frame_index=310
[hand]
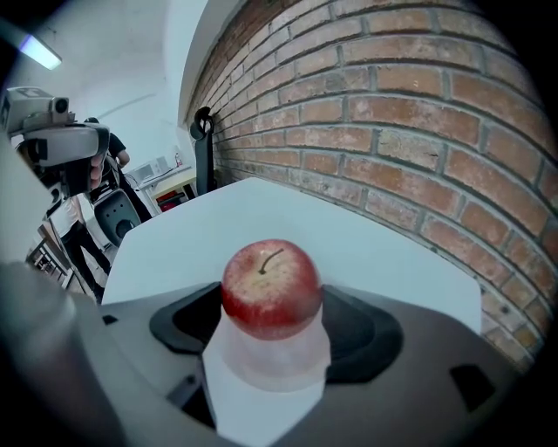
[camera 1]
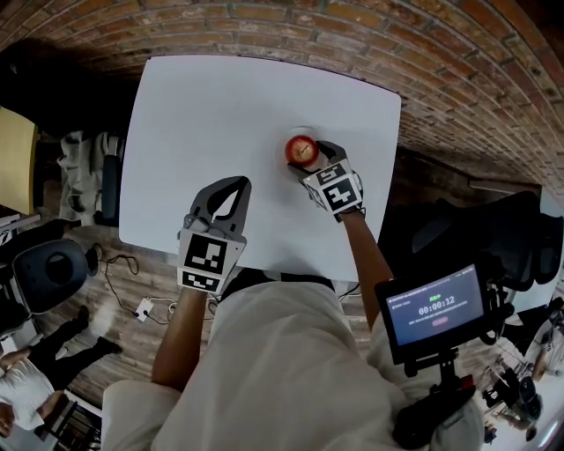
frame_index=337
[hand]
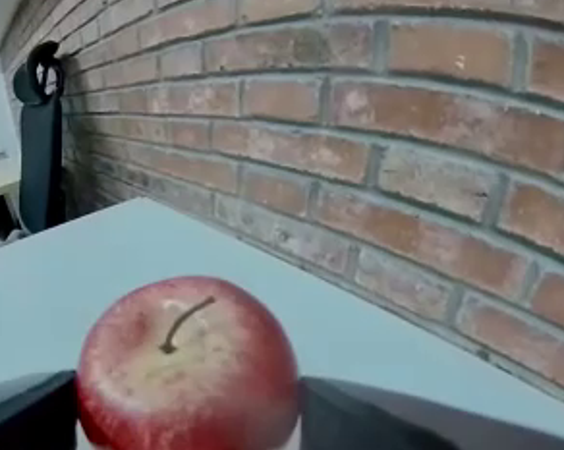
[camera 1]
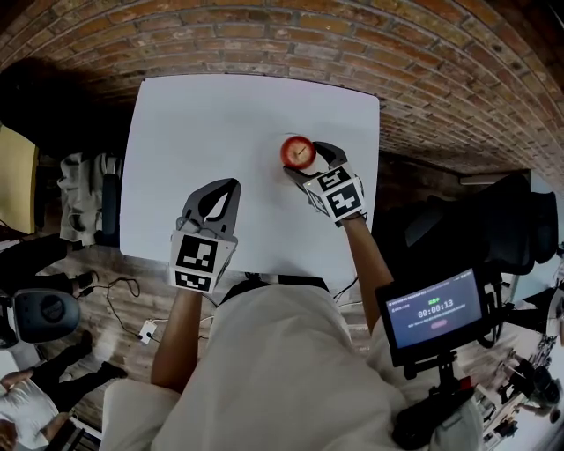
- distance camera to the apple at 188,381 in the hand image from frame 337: 6.4 centimeters
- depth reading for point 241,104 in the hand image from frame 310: 42.2 centimeters
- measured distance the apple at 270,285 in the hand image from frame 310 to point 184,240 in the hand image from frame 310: 30.4 centimeters
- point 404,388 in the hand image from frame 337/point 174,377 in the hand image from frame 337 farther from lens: point 404,388 in the hand image from frame 337
